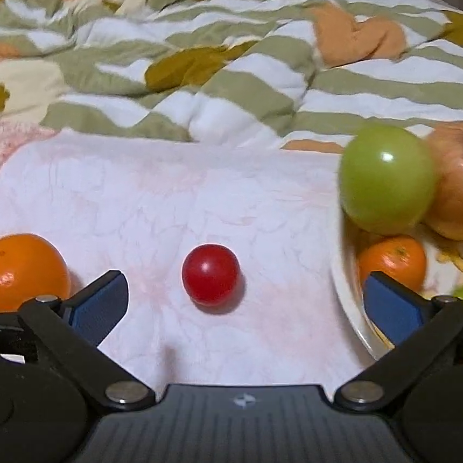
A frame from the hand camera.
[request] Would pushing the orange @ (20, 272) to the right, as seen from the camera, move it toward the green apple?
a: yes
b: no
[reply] a
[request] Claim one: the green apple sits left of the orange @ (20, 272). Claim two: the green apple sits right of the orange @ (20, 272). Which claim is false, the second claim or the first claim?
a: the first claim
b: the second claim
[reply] a
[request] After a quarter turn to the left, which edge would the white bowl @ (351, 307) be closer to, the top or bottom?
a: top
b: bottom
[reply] a
